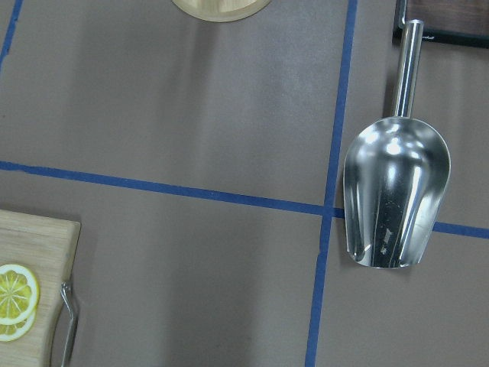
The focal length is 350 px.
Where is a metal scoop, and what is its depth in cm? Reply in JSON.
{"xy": [398, 160], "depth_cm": 33.1}
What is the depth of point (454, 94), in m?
0.380
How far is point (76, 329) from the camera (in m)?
0.368
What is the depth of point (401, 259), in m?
0.334
